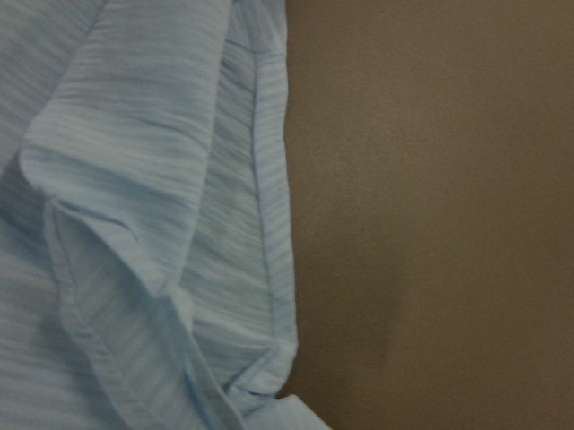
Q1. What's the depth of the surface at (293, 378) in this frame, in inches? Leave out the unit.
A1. 6.9

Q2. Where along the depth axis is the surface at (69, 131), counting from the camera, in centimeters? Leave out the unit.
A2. 15.8

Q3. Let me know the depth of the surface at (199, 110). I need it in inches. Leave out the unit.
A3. 7.0

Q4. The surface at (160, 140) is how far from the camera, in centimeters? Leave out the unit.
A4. 17.0

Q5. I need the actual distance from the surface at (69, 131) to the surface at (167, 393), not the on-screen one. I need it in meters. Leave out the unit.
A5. 0.106

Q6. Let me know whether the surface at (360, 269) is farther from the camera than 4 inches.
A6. yes

